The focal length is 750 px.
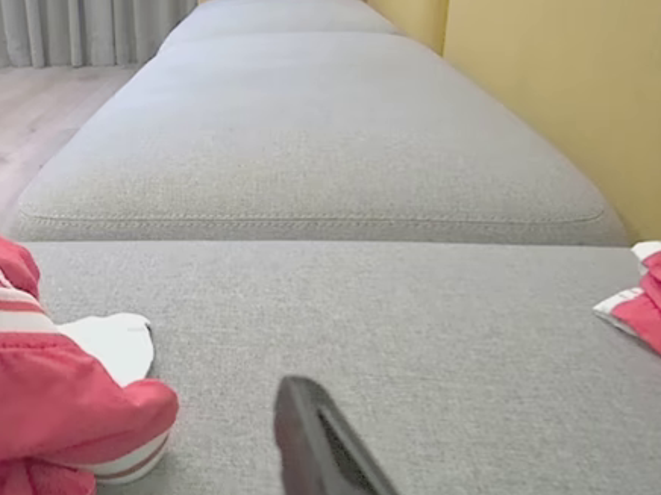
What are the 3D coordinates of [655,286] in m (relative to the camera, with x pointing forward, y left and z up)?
(0.387, -0.141, -0.020)

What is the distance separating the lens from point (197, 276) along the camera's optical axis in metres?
0.41

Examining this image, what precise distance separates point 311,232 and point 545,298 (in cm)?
28.2

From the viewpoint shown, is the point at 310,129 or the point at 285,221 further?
the point at 310,129

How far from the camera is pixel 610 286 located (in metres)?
0.44

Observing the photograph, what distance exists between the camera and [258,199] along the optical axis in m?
0.67

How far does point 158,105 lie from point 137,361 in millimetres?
677

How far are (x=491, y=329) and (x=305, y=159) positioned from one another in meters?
0.39

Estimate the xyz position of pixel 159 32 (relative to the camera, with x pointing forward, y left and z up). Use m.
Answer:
(3.660, 0.814, 1.039)

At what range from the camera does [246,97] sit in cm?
94.5

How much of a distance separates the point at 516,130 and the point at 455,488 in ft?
2.21

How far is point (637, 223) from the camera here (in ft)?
2.45

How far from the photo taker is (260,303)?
38.0 cm

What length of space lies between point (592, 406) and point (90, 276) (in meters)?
0.25

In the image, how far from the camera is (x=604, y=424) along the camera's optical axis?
0.31 m

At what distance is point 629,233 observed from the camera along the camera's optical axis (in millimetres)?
761

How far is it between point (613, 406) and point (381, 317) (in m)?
0.10

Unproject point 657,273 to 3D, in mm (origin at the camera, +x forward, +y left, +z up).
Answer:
(388, -142, -14)

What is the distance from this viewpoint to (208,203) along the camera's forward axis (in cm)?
66.1
